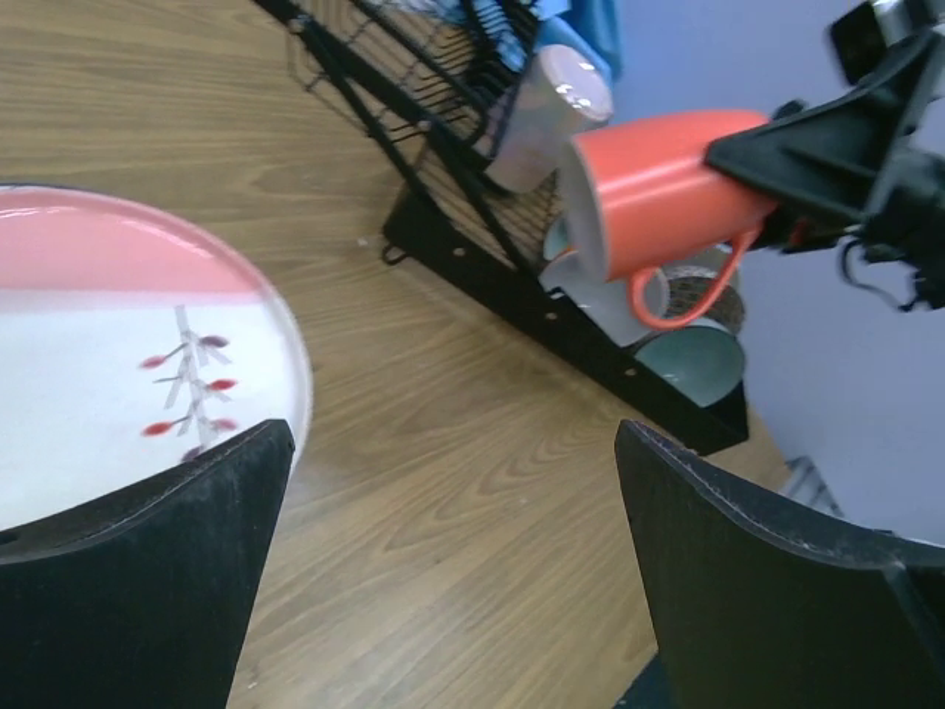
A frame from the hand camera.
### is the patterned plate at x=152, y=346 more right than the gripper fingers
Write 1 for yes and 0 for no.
0

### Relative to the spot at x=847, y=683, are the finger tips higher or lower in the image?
higher

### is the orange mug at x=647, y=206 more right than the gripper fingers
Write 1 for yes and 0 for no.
1

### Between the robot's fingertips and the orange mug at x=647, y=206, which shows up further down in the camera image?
the robot's fingertips

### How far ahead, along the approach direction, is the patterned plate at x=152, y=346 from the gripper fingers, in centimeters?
about 11.5 centimeters

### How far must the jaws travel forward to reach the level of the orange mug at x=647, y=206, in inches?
about 6.3 inches

